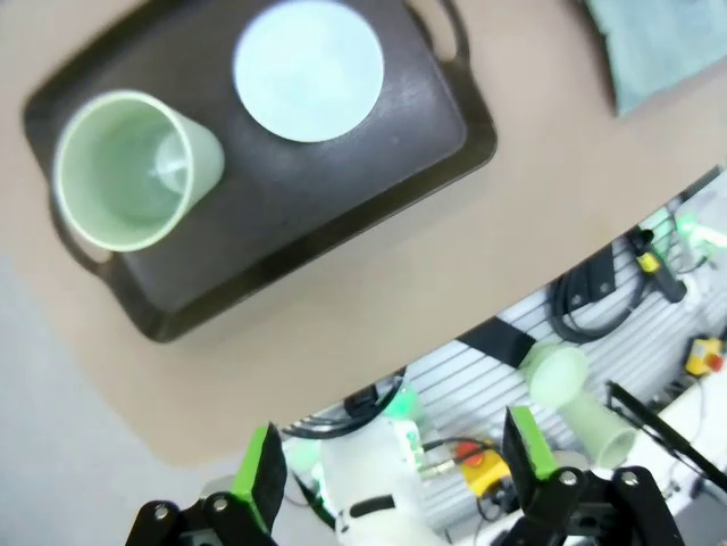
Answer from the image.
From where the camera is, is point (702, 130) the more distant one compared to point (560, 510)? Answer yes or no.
yes
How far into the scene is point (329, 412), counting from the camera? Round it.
Estimated at 23 inches.
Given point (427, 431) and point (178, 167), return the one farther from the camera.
It would be point (427, 431).
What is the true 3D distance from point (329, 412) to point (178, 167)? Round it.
Roughly 16 inches in a straight line.
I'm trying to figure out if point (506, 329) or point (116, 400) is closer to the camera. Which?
Point (116, 400) is the nearer one.
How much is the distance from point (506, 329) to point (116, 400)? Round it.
About 22 inches.
